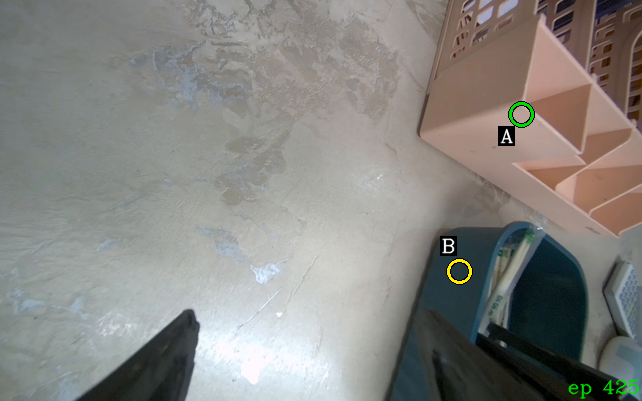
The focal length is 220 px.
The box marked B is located 16.3 centimeters from the end effector's fingertips.
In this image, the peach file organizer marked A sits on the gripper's right.
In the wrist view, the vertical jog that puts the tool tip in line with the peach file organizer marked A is 6.4 centimeters up.
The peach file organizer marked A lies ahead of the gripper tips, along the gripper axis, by 10.4 centimeters.
